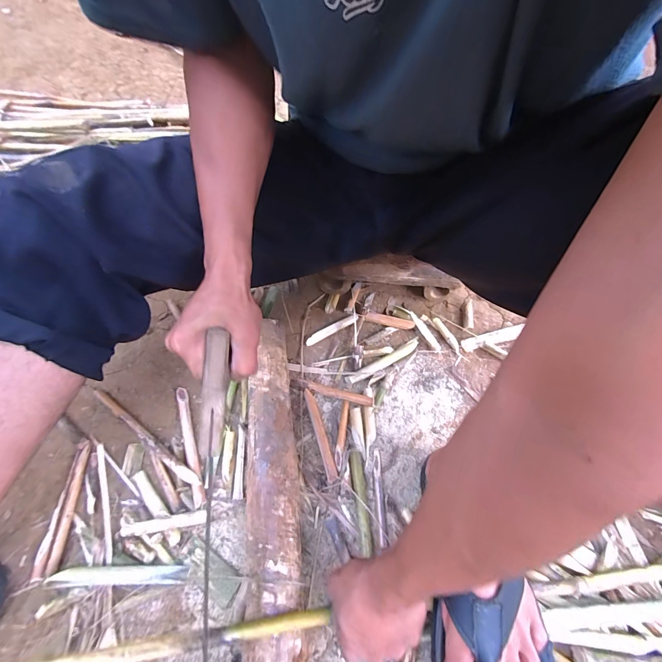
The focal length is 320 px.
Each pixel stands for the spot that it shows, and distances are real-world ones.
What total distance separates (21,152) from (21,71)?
85.7cm

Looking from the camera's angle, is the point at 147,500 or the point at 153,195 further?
the point at 147,500

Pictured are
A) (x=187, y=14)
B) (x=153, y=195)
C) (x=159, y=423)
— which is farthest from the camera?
(x=159, y=423)

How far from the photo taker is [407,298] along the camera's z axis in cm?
61.9

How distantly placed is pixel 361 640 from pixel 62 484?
16.89 inches

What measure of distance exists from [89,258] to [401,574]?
421mm

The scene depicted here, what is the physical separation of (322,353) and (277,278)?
6.01 inches

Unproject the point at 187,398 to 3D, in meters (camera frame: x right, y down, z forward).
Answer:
(-0.219, 0.103, 0.492)

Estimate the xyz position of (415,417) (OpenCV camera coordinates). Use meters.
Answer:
(0.128, 0.132, 0.492)

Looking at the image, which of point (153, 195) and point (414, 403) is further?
point (414, 403)

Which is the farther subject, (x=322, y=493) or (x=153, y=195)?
(x=322, y=493)

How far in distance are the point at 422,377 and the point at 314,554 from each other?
297 millimetres

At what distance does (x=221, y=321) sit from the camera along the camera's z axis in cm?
28.9

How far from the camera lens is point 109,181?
34.0 centimetres

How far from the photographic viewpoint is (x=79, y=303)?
0.35m

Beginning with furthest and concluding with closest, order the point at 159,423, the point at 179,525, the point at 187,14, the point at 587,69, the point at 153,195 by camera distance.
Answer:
the point at 159,423, the point at 179,525, the point at 153,195, the point at 187,14, the point at 587,69

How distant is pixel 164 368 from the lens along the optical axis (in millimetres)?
531

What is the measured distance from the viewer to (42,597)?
375 mm

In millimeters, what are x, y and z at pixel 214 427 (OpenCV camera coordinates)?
(-103, 86, 285)

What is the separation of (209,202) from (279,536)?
1.199 feet

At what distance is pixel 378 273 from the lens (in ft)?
1.83

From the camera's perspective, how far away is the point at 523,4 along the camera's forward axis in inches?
5.60

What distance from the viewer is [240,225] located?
1.058 ft
